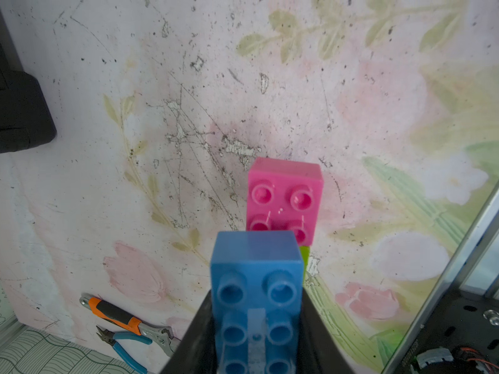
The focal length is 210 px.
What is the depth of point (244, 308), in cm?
7.2
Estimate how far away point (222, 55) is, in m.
0.183
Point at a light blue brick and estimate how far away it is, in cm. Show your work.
Location: (257, 262)
Endpoints: (212, 302), (301, 302)
Apparent size = 301 - 212 = 89 px
True size ~ 3.0 cm
Distance from the camera = focal length * true size / apparent size = 210 * 3.0 / 89 = 7.1 cm
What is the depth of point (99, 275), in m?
0.343
